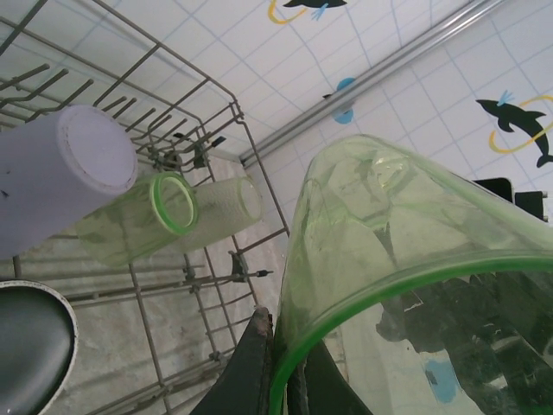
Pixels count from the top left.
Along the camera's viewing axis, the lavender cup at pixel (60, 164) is 8 in out.
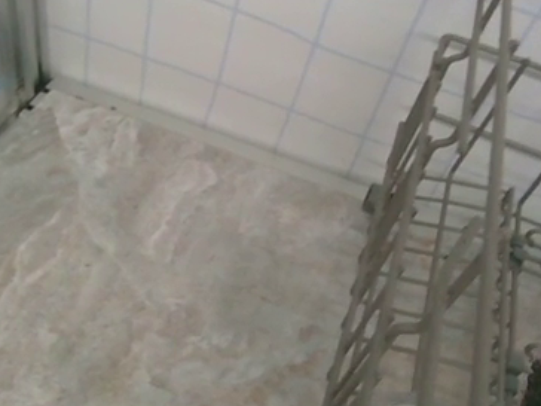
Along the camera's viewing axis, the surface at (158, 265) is 17 in out.
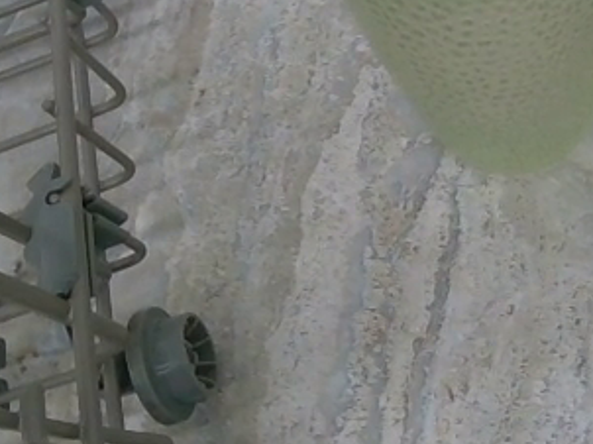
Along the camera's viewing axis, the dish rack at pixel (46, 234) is 8 in out.
